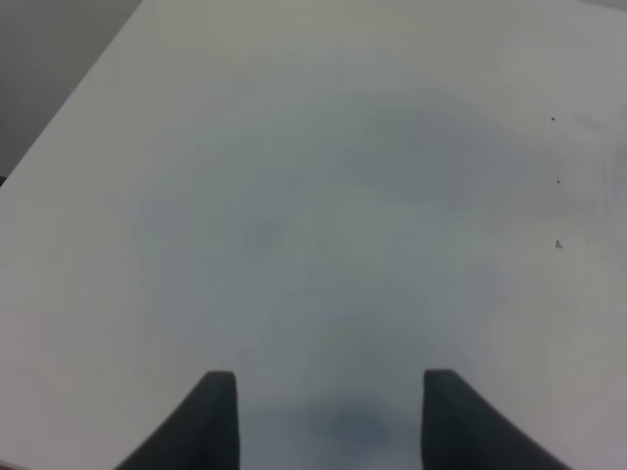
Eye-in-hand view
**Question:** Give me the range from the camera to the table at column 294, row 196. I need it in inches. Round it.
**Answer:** 19

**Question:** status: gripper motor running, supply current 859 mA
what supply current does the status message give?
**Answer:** 859 mA

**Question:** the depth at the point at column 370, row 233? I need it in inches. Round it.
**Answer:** 19

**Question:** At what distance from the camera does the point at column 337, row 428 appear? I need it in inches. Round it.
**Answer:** 15

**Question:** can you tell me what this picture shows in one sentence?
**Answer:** a mostly empty, pale, slightly shiny surface with a few tiny dark specks on the right and two dark gripper fingers at the bottom.

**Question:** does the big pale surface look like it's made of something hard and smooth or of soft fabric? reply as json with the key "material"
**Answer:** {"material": "something hard and smooth"}

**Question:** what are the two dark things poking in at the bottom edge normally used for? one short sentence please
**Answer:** they look like gripper fingers, which are used for grasping and holding things.

